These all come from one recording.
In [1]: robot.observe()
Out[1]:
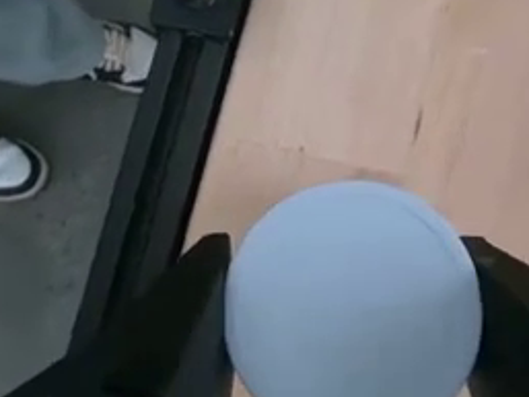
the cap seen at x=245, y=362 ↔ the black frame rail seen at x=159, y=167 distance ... 10 cm
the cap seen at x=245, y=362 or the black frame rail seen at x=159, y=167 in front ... the cap
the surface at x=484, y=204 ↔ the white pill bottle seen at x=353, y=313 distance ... 8 cm
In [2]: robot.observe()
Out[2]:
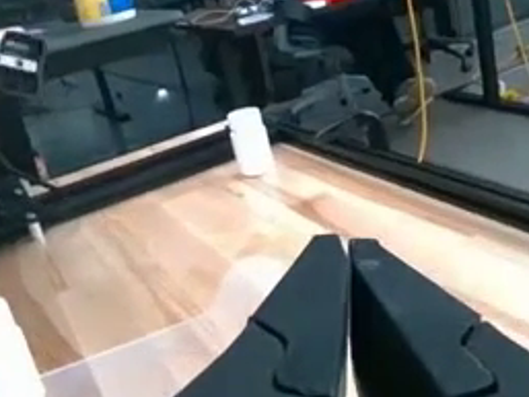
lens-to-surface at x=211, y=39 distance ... 289 cm
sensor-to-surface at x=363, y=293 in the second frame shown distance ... 9 cm
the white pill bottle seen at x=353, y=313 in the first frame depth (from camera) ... 9 cm
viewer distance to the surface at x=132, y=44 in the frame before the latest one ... 107 cm
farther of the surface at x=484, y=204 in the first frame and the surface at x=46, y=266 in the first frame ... the surface at x=46, y=266 in the first frame
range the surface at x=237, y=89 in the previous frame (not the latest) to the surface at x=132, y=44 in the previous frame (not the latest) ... 95 cm
